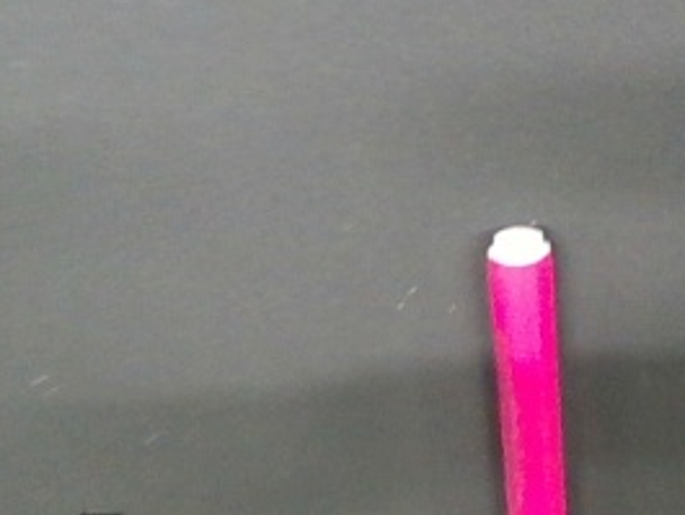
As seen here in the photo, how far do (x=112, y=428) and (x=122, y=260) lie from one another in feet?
0.154

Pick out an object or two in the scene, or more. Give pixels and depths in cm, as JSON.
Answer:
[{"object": "pink marker", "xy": [528, 438], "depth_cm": 25.0}]

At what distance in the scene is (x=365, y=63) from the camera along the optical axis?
235mm

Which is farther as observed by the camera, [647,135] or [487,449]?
[487,449]

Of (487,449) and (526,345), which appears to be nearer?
(526,345)

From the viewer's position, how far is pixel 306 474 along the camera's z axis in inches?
10.71

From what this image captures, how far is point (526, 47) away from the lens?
0.752 feet

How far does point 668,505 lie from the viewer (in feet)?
0.862

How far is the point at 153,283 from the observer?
0.260 meters

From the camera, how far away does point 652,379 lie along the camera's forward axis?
0.826 ft

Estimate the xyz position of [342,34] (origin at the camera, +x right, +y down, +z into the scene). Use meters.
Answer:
(0.000, -0.052, 0.234)

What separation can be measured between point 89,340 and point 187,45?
8.0 cm

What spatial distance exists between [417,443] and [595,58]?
110 mm

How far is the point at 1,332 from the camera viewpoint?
0.269 m

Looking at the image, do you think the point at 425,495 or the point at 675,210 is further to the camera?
the point at 425,495

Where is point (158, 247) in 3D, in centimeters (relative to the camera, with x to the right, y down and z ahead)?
(-4.4, -0.3, 25.6)

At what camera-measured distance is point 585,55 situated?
0.228m
